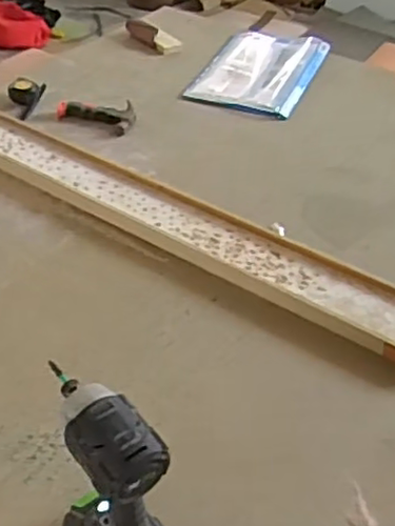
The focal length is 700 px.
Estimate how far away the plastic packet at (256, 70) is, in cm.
158.7
